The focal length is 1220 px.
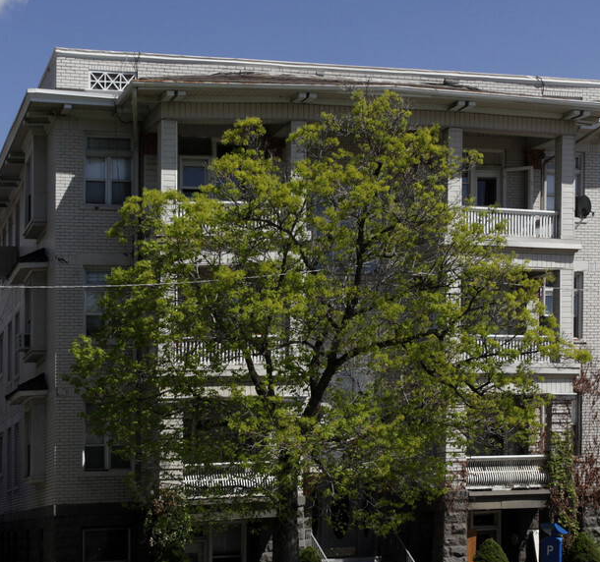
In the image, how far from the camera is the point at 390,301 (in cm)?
2447

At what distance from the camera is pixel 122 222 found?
2598 cm

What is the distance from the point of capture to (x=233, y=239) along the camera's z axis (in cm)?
2498

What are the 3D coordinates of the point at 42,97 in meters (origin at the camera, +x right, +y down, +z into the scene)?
(-6.48, -4.62, 30.72)

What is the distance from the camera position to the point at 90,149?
105 feet

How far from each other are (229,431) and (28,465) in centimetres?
1004

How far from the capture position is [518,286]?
26.8 metres

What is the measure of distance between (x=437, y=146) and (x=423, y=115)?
689 centimetres

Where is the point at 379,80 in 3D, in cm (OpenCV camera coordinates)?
(220, -559, 3391)

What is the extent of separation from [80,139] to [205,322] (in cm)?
930

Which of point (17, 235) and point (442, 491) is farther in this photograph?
point (17, 235)

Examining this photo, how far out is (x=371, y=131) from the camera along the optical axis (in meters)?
25.7

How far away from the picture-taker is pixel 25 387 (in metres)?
32.0

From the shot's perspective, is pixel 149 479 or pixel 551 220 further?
pixel 551 220

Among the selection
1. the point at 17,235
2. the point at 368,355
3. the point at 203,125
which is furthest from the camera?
the point at 17,235

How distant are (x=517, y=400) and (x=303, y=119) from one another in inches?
364

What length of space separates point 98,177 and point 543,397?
13.0 meters

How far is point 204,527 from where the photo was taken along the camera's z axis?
28331 millimetres

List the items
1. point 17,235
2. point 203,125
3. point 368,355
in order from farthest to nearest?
point 17,235 > point 203,125 > point 368,355

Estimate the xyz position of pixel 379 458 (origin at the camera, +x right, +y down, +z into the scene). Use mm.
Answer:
(1551, 3478, 23781)

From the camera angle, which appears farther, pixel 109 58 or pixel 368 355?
pixel 109 58

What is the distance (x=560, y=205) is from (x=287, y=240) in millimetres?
10971

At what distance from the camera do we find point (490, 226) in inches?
1275
